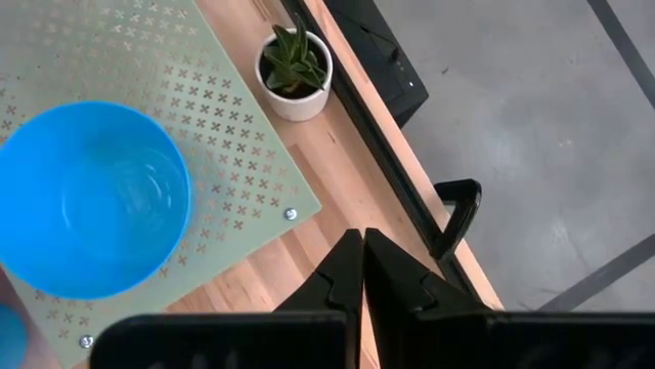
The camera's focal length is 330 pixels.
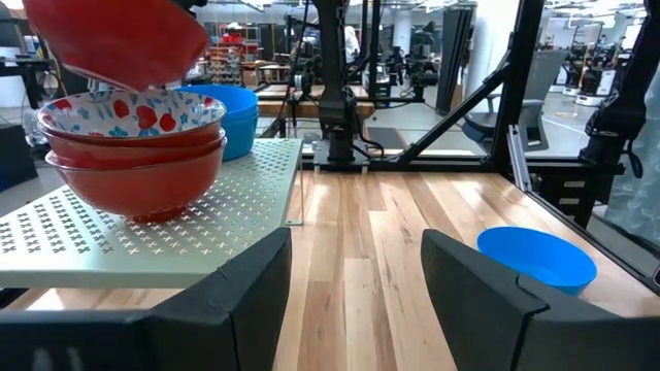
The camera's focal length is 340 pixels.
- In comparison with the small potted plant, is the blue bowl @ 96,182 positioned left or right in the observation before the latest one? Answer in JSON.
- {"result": "left"}
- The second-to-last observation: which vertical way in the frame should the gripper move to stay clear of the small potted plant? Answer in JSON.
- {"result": "down"}
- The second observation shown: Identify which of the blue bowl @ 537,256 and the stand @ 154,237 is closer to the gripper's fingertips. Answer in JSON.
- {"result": "stand"}
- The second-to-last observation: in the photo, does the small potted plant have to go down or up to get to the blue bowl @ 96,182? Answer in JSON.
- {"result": "down"}
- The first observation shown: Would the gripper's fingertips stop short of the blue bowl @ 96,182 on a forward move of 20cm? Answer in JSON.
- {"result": false}
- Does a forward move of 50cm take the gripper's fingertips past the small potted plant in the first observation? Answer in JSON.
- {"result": true}
